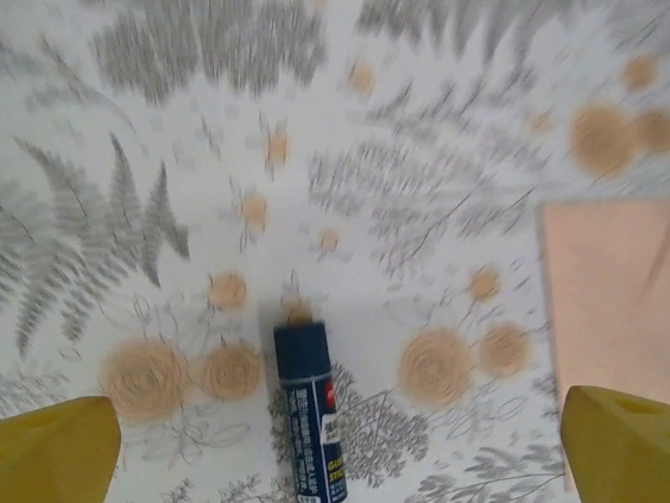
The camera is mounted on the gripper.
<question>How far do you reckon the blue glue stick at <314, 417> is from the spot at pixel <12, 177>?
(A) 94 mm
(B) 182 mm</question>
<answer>(B) 182 mm</answer>
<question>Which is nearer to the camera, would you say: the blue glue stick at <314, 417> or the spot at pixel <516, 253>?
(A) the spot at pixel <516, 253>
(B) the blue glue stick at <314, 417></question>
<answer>(B) the blue glue stick at <314, 417></answer>
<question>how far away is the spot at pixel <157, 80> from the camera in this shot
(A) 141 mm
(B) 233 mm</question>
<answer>(B) 233 mm</answer>
